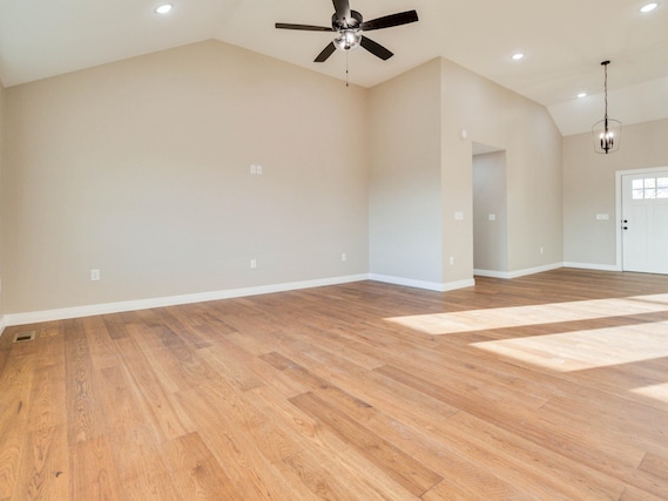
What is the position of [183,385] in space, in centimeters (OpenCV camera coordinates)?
(-95, 86, 224)

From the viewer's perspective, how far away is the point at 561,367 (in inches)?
94.7

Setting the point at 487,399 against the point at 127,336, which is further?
the point at 127,336

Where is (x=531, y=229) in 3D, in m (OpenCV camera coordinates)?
(3.92, -0.42, 6.88)

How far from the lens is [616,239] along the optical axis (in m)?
7.11

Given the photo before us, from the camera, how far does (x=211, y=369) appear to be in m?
2.49

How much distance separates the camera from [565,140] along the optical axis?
306 inches

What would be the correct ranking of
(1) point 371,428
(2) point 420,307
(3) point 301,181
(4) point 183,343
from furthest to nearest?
(3) point 301,181, (2) point 420,307, (4) point 183,343, (1) point 371,428

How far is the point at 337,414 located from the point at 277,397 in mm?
407

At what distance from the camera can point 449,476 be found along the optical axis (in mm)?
1360

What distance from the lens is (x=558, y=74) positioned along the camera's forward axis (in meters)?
5.72

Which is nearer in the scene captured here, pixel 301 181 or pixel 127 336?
pixel 127 336

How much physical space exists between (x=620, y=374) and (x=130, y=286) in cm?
482

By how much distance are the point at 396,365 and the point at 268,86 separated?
449 cm

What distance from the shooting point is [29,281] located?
12.3 feet

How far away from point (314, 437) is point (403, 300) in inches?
125

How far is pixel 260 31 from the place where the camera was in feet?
14.8

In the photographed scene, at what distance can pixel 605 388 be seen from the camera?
82.3 inches

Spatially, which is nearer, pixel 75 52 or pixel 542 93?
pixel 75 52

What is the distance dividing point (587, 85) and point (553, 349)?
5.80m

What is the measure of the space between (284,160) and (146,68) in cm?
207

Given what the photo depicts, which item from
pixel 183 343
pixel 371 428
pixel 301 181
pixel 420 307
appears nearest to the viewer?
pixel 371 428

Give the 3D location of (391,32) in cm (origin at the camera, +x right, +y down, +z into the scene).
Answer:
(73, -275, 438)
